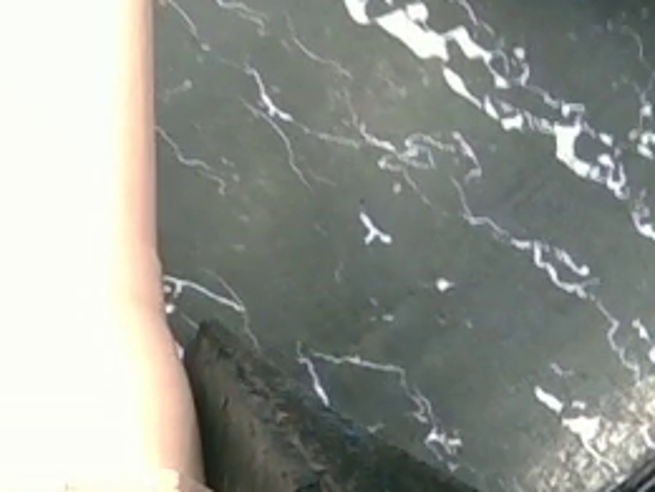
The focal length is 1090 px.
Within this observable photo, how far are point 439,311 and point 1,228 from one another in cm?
36.6

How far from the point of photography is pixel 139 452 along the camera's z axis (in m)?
0.105

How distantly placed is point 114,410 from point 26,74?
0.137ft

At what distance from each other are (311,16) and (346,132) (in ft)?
0.172

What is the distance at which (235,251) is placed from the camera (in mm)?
474

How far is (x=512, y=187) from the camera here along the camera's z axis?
47.2 centimetres

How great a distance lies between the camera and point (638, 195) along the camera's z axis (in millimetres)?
470

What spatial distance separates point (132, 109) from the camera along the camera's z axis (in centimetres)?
13.0

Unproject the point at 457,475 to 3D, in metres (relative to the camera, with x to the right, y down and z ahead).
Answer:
(0.048, 0.091, 0.467)

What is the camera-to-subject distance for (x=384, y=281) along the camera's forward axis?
1.547ft

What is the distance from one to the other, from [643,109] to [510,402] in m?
0.126

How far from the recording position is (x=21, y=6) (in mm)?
126

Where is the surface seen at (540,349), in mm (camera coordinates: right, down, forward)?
(79, 40, 468)

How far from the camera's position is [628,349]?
46.7 cm

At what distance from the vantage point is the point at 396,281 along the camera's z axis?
0.472 meters

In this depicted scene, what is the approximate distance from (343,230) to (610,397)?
0.118 m

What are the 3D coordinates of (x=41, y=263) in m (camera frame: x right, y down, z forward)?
(-0.030, 0.002, 0.113)

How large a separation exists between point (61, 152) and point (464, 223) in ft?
1.186
